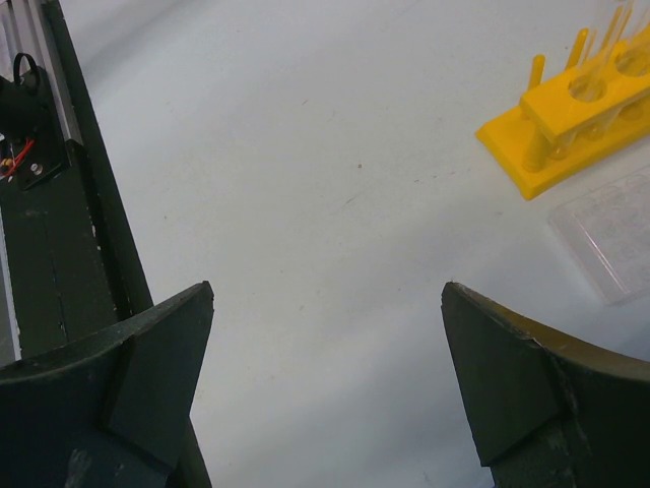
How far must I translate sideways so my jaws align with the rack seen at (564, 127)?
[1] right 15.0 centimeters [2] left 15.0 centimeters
1
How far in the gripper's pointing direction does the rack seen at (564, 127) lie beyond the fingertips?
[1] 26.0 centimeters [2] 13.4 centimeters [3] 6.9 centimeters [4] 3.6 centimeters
2
